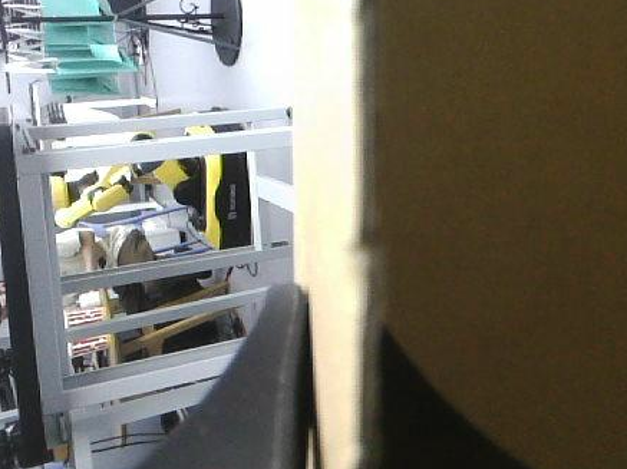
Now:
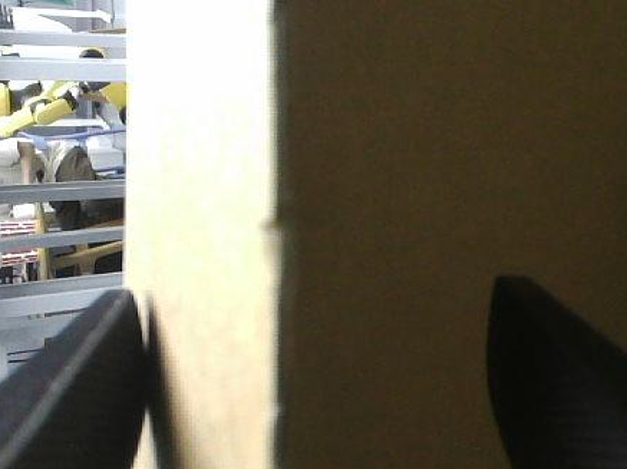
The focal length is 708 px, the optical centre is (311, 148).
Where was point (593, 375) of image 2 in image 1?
on the gripper
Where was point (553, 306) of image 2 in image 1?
on the gripper
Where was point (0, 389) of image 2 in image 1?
on the gripper
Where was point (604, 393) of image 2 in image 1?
on the gripper
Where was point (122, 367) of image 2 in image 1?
on the gripper
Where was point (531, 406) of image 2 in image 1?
on the gripper
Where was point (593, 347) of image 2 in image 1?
on the gripper
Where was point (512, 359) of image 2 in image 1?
on the gripper
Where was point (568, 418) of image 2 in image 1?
on the gripper
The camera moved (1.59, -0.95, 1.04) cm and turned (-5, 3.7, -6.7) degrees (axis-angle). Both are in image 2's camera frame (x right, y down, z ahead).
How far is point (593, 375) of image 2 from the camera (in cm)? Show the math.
In image 1: it moves with the camera, so can't triangulate
Estimated depth: about 8.5 cm
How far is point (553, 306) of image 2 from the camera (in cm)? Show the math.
In image 1: it moves with the camera, so can't triangulate
Estimated depth: about 10.4 cm
